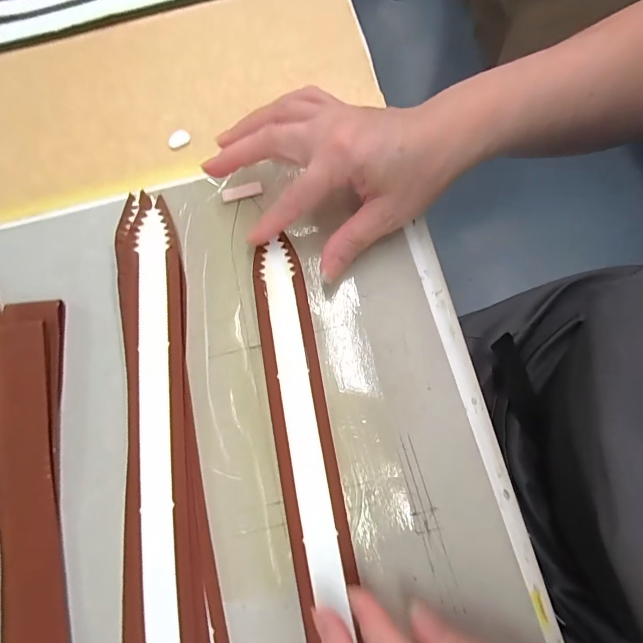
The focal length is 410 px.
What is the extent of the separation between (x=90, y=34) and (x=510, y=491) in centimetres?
48.7

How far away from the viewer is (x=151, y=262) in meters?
0.294

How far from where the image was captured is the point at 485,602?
0.742 ft

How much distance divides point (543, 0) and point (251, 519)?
1332mm

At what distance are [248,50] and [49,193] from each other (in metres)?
0.197

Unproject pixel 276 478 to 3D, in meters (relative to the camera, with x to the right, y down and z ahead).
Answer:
(-0.028, 0.099, 0.257)

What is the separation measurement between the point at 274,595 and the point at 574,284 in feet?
1.278

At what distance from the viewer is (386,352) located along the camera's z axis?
27.6 centimetres

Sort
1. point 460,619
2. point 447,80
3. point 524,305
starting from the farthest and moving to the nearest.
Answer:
point 447,80 > point 524,305 > point 460,619

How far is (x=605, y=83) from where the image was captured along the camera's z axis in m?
0.251

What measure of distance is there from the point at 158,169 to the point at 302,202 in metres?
0.137

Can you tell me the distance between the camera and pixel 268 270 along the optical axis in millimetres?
292

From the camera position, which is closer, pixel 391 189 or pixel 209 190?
pixel 391 189

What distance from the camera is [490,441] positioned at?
250mm

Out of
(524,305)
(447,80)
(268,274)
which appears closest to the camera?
(268,274)

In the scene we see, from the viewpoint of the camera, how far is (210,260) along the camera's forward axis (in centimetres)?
30.5

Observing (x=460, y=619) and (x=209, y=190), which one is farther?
(x=209, y=190)

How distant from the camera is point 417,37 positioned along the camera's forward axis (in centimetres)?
147.3

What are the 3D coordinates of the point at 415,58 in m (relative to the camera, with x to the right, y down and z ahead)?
(0.332, -0.913, 1.475)

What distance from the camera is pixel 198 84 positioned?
1.154 ft

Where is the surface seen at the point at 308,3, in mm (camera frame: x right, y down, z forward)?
(-10, -273, 373)

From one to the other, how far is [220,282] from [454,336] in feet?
0.550
